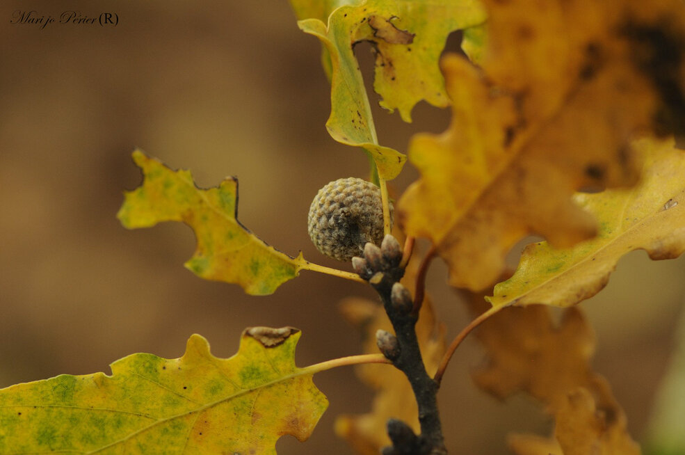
In this image, which is closer: the spot at pixel x=562, y=183 or the acorn?
The spot at pixel x=562, y=183

Would you say the yellow oak leaf @ x=208, y=228 or the spot at pixel x=505, y=113 is farther from the camera?
The yellow oak leaf @ x=208, y=228

How far is the thin stem @ x=346, y=362 from the acorn @ x=346, y=218?
Around 24 mm

In the actual world, the spot at pixel x=587, y=39 is how far from the yellow oak leaf @ x=208, y=228?
Around 65 mm

So is the thin stem @ x=346, y=362 further from the camera than 270 mm, would you say? Yes or no?
No

Do you think the spot at pixel x=289, y=336 or the spot at pixel x=587, y=39 is closer to the camera?
The spot at pixel x=587, y=39

